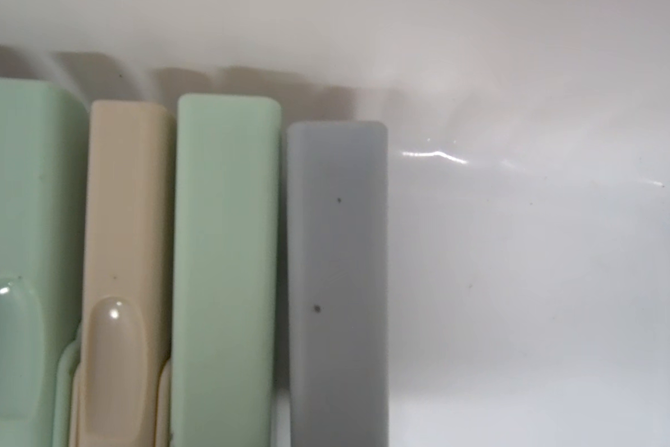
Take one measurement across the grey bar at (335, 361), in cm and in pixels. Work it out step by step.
Physical span: about 2.5 cm
Opposite edges: (290, 362), (386, 361)
Span in pixels = sqrt((386 - 290)^2 + (362 - 361)^2) = 96 px
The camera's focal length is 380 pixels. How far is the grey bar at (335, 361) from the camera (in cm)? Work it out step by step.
Distance = focal length * physical span / span in pixels = 380 * 2.5 / 96 = 9.9 cm
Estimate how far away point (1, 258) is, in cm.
9.7
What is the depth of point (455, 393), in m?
0.131
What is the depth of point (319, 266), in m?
0.097
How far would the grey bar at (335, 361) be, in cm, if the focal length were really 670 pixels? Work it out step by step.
Distance = focal length * physical span / span in pixels = 670 * 2.5 / 96 = 17.4 cm
